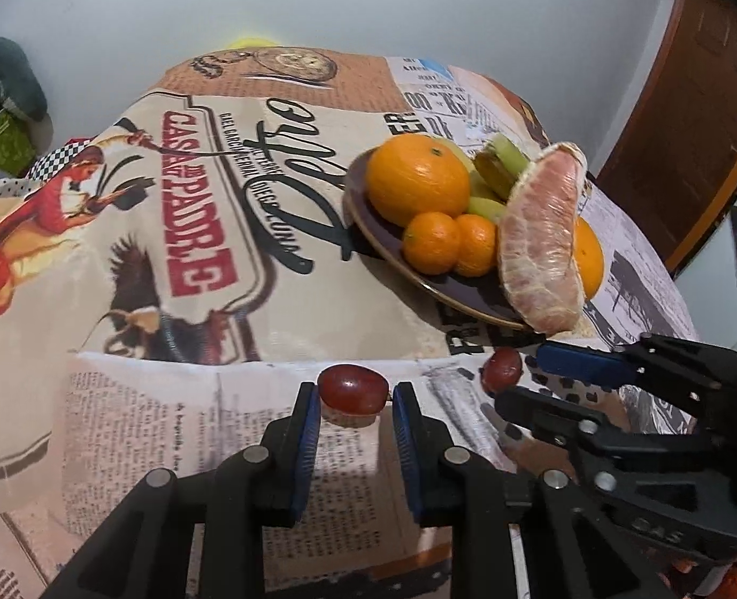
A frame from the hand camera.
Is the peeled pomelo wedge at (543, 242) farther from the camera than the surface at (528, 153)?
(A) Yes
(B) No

B

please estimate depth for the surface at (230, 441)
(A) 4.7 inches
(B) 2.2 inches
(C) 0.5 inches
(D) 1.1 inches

A

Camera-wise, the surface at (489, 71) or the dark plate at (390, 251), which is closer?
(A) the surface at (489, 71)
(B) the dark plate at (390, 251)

B

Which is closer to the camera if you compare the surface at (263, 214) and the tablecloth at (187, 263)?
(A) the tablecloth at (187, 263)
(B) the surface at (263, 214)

A

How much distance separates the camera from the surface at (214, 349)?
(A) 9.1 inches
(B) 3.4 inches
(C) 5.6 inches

C

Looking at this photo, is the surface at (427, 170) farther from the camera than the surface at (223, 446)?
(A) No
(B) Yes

B

